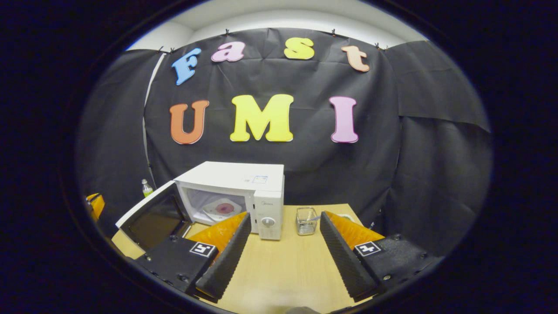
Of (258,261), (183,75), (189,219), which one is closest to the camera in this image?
(258,261)

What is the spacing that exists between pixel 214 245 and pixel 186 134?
3.077 ft

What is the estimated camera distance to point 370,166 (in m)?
0.77

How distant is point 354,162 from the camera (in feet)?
2.56

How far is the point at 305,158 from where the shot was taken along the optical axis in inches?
31.48

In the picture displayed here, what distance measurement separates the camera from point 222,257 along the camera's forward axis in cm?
6.2

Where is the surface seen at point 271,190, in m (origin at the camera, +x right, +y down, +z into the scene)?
(-0.028, 0.102, 0.417)

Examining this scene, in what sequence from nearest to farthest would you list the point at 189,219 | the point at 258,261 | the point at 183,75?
the point at 258,261, the point at 189,219, the point at 183,75

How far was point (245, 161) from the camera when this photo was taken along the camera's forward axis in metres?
0.82

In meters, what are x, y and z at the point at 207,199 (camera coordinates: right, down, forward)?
(-0.343, 0.204, 0.561)

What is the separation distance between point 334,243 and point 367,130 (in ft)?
2.80

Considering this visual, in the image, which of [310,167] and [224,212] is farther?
[310,167]

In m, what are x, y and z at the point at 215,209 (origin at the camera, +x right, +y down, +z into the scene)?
(-0.299, 0.255, 0.550)

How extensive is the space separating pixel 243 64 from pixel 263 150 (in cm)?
64.4

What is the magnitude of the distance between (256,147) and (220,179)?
1.231ft

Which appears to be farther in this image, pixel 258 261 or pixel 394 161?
pixel 394 161

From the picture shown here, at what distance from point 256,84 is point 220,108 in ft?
0.89

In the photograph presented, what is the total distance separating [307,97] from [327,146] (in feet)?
1.15

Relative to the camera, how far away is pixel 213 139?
774 millimetres

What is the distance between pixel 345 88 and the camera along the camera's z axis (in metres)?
0.68

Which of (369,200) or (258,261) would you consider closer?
(258,261)

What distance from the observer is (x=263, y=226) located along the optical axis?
426 millimetres

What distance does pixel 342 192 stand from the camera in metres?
0.84
